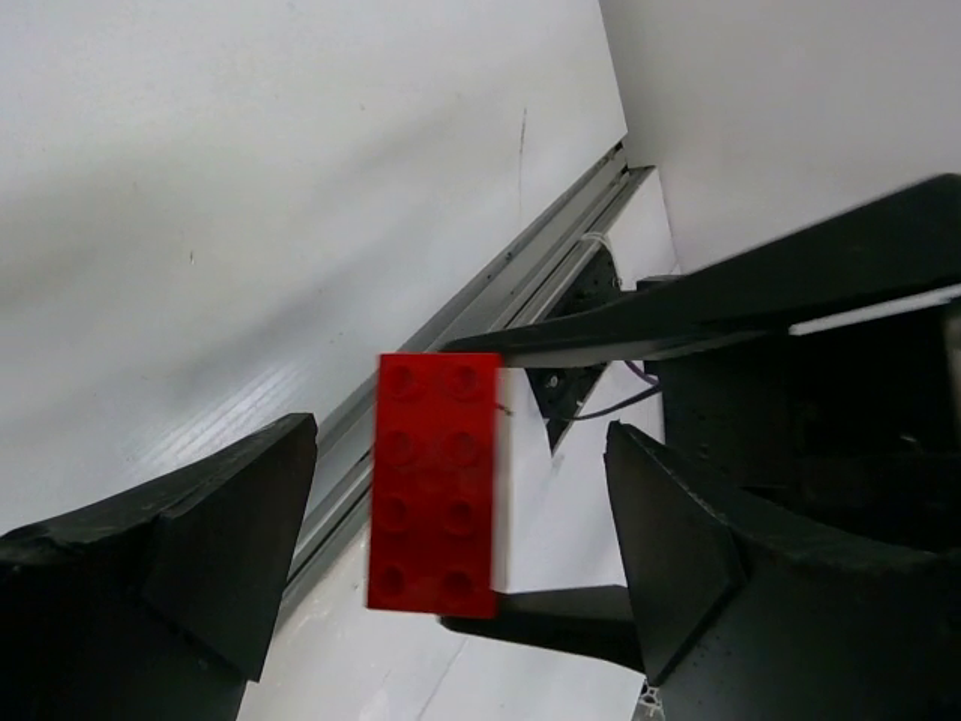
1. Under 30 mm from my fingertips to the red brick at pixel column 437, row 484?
Yes
